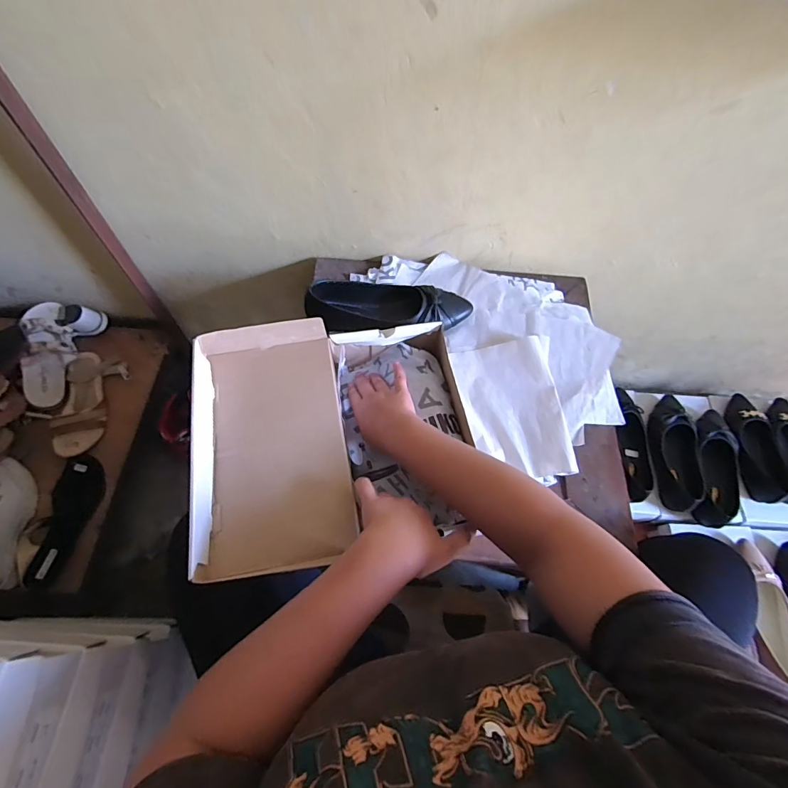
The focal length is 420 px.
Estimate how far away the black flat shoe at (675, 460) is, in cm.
87.8
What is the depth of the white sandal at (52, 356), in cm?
86.4
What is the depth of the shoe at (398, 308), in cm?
65.9
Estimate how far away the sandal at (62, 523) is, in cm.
76.9
